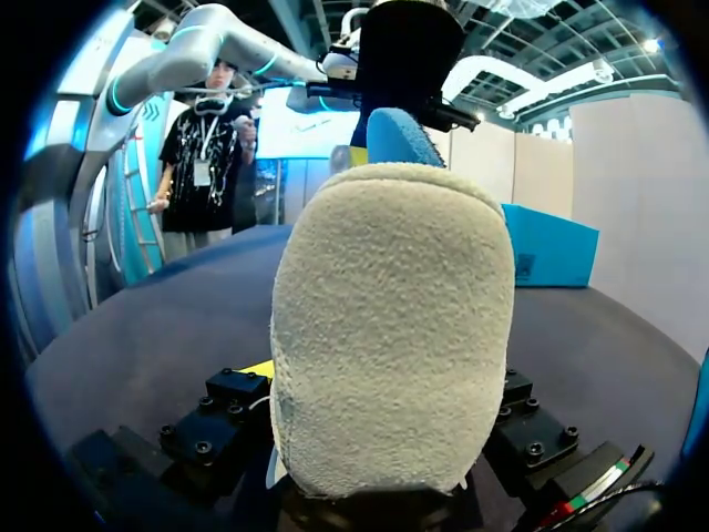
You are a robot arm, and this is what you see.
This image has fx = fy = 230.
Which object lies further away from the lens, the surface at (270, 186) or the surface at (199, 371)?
The surface at (270, 186)
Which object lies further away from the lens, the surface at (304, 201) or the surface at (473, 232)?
The surface at (304, 201)
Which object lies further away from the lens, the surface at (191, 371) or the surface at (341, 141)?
The surface at (341, 141)
